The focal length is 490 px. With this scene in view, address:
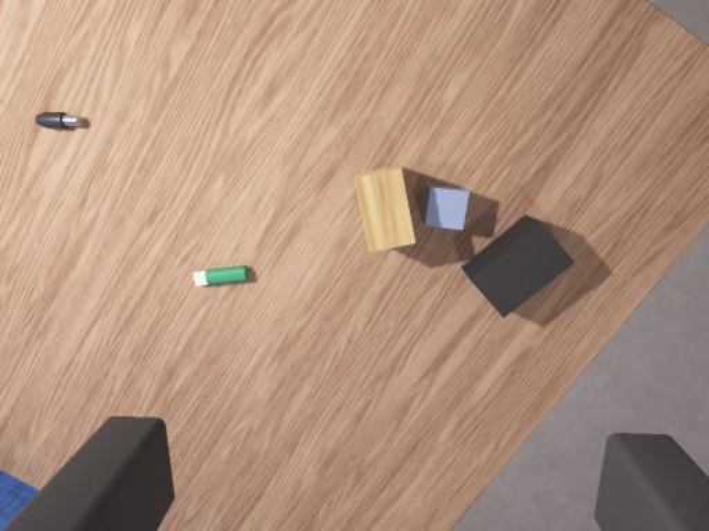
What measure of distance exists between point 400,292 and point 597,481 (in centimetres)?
129.4

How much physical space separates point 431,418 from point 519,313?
13.6cm

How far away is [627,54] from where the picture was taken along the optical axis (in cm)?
39.9

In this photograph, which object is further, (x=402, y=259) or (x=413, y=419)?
(x=413, y=419)

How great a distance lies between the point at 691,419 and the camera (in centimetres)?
134.1

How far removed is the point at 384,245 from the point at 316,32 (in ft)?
0.614

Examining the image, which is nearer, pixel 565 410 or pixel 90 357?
pixel 90 357

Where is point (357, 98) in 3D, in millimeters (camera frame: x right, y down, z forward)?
(3, -142, 416)

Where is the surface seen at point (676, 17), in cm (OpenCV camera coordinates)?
(73.3, -56.6, 111.1)

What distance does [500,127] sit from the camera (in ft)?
1.367

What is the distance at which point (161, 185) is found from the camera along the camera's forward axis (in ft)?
1.443

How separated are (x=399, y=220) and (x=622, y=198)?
0.676 feet

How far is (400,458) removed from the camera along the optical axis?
0.495 meters

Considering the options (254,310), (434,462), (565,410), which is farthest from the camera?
(565,410)

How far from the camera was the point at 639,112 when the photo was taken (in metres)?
0.409

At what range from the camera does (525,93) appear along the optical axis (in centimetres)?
40.9

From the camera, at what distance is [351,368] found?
18.68 inches

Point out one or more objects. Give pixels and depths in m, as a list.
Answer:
- block [384,208]: 0.377 m
- plug [222,275]: 0.444 m
